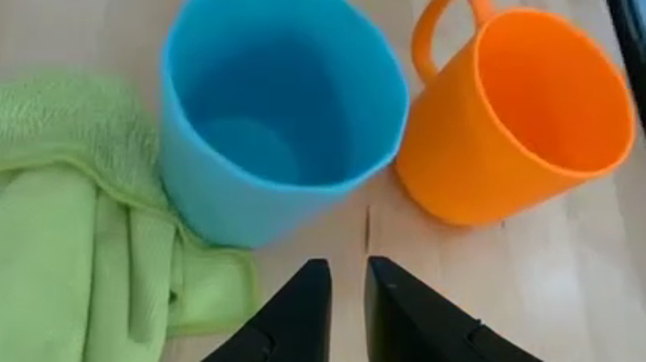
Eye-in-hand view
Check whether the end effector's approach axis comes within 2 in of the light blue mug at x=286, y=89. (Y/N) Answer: Y.
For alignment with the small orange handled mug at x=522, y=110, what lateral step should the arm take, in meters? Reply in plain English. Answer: For the fingers to line up with the small orange handled mug at x=522, y=110, the hand should shift 0.110 m to the right.
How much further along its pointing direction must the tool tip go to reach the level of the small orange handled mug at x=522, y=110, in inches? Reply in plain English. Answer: The small orange handled mug at x=522, y=110 lies ahead of the gripper tips, along the gripper axis, by 7.1 in.
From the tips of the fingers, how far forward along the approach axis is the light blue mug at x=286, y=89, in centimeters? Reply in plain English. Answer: For the fingertips to be even with the light blue mug at x=286, y=89, the arm must advance 14.8 cm.
